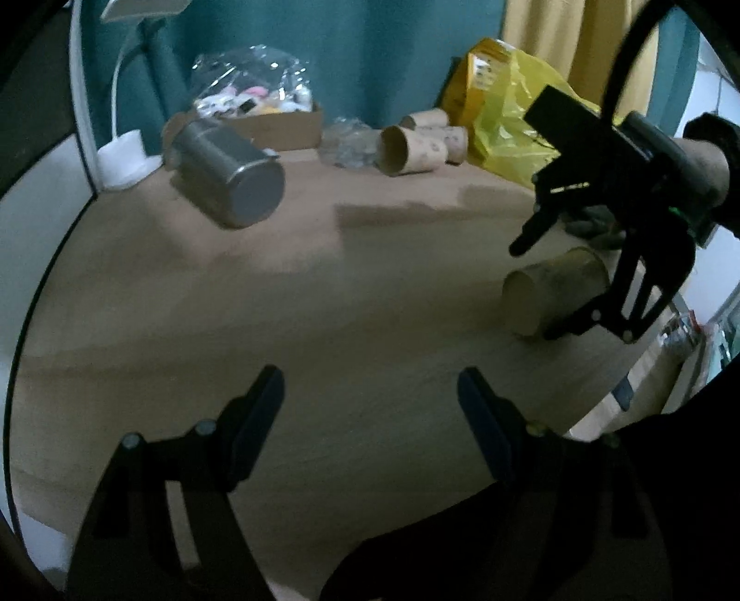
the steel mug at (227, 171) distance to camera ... 0.203 meters
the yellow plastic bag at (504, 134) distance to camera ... 0.393 meters
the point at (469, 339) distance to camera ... 0.199 meters
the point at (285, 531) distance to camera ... 0.104 meters
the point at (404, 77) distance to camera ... 0.424 meters
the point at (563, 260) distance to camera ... 0.180 meters
